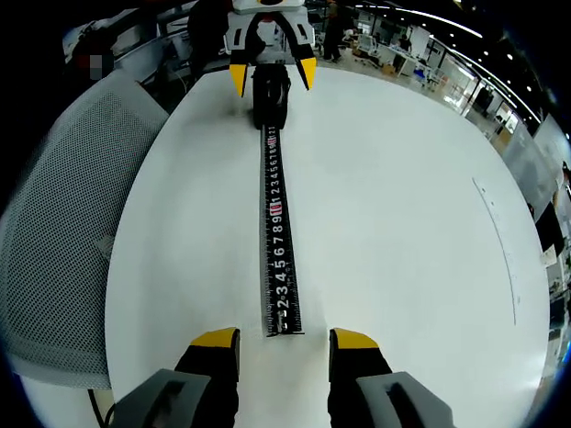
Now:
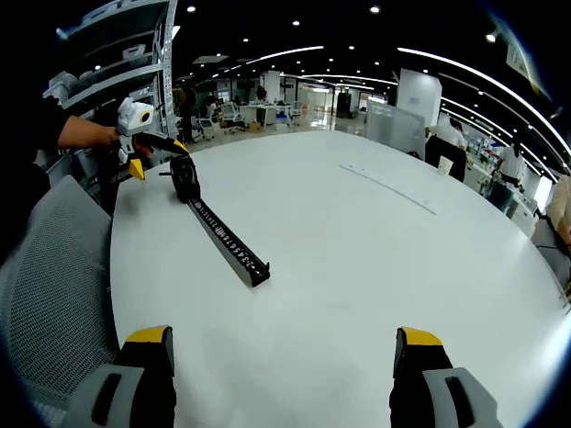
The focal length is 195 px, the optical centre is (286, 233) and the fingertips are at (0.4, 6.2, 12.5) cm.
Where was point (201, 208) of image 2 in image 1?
[272, 146]
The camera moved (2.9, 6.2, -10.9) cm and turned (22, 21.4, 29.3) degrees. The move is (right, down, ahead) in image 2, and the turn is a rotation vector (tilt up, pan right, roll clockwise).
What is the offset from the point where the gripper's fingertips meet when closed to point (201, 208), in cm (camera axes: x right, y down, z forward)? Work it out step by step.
Same point in image 1: (272, 146)
Lens distortion: small
Without the rotation = (272, 146) rotated by (-22, -21.4, -29.3) degrees = (174, 256)
Shift in y = 256 − 208 = 48 px
Pixels from centre = 256 − 233 = 23 px
Depth = (focal length × move down − pixels from centre × move ahead) ÷ shift = (195 × 6.2 − 23 × (-10.9)) ÷ 48 = (1209 − (-250.7)) ÷ 48 = 1459.7 ÷ 48 = 30.4 cm
Right of the camera ≈ -14.3 cm
Down from the camera ≈ -4.1 cm
From the fingertips = (right, down, depth) − fingertips = (-14.3, -4.1, 30.4) − (0.4, 6.2, 12.5) = (-14.7, -10.3, 17.9) cm
If I closed now, would that point be between the fingertips? no
